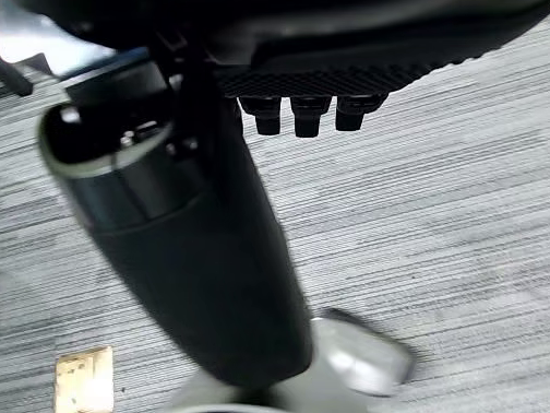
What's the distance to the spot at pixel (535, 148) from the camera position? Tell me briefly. The camera is 24.6 inches from the spot at pixel (535, 148).
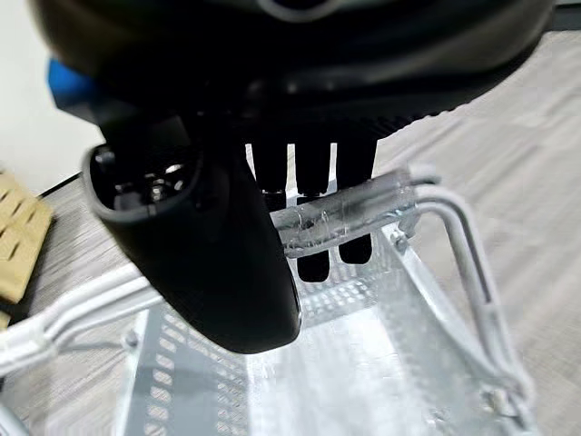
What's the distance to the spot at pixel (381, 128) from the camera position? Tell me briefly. The camera is 2.7 inches from the spot at pixel (381, 128).
